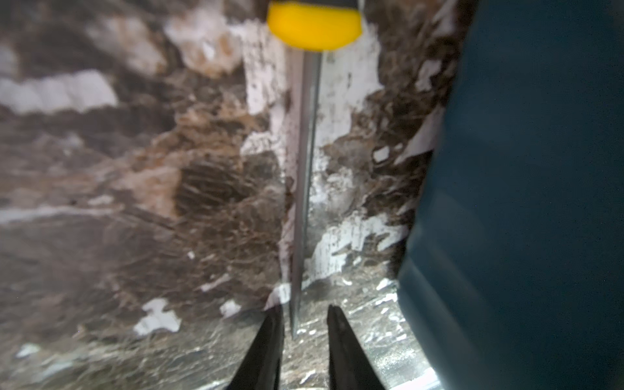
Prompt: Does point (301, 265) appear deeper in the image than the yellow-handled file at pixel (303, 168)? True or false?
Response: True

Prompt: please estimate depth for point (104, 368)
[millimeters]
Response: 81

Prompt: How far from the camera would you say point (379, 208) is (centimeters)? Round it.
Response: 8

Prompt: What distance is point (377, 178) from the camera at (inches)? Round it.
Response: 3

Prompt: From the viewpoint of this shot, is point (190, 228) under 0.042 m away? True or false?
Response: False

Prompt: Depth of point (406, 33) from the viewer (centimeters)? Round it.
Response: 5

